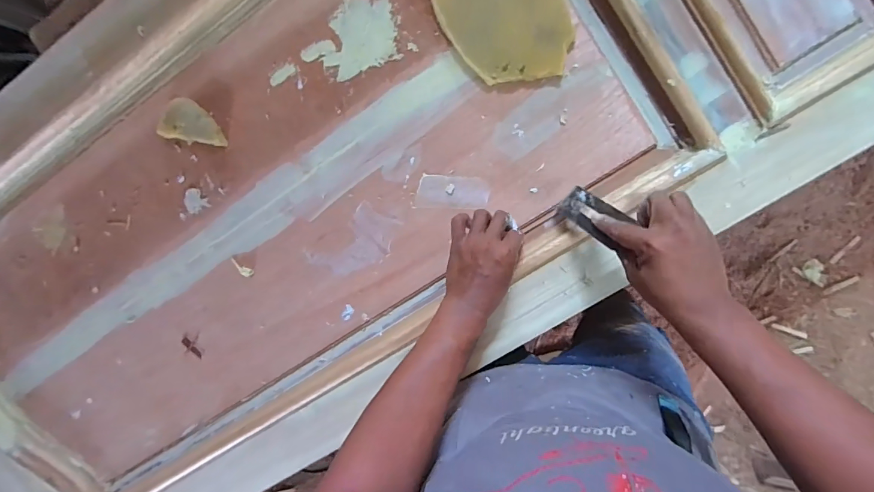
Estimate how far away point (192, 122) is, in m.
0.599
